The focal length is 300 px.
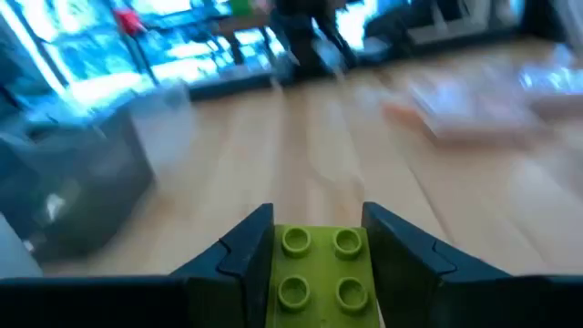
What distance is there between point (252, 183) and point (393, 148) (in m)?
0.14

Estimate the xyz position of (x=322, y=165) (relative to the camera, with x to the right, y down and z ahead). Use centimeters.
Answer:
(2.9, -0.1, 28.9)

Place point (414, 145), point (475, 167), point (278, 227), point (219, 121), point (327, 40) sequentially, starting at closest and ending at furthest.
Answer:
point (278, 227)
point (475, 167)
point (414, 145)
point (219, 121)
point (327, 40)

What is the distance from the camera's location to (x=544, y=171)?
0.22 meters

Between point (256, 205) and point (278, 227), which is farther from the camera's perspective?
point (256, 205)

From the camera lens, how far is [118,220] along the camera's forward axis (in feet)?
0.88

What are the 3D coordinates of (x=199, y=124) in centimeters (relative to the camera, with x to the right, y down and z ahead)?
(-14.1, -6.4, 44.5)

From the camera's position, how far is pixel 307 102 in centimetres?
43.0

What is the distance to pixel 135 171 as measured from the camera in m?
0.30

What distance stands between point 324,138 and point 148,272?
8.43 inches

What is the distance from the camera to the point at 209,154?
35.8 cm

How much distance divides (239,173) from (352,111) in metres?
0.17

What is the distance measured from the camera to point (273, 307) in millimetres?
78

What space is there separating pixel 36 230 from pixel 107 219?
0.05m

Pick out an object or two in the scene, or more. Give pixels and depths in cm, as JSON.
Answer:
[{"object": "lime-green brick", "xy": [321, 272], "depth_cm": 8.4}]

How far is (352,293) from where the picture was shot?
0.08m

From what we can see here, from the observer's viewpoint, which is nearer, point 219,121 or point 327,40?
point 219,121

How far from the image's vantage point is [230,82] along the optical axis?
533 mm
